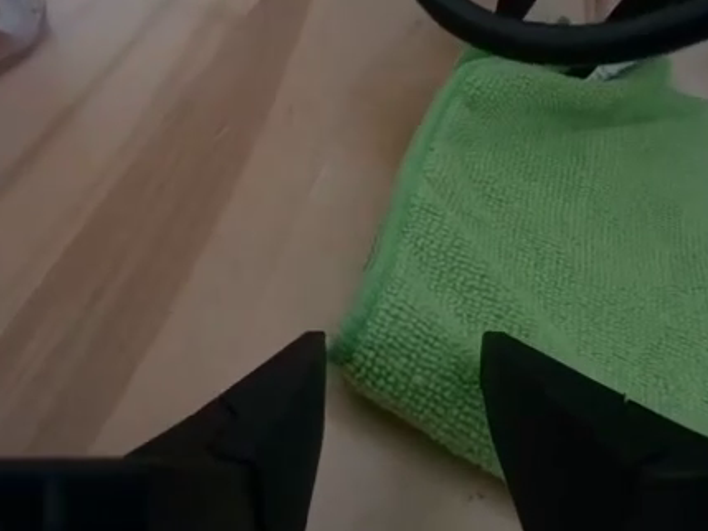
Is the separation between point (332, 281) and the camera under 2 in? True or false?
false
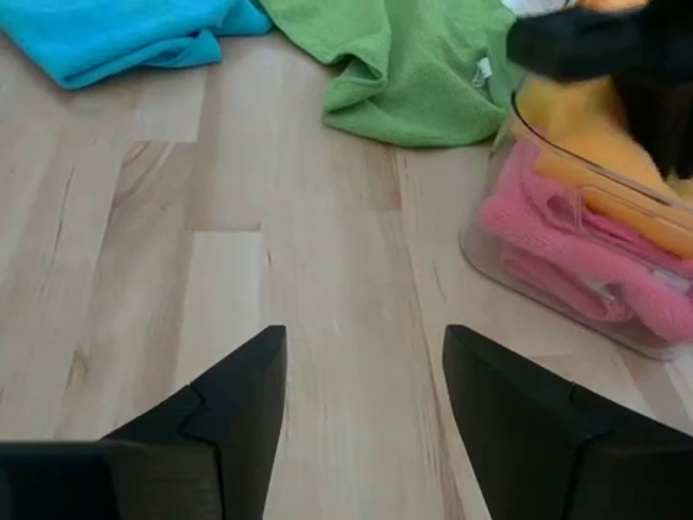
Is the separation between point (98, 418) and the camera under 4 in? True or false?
false
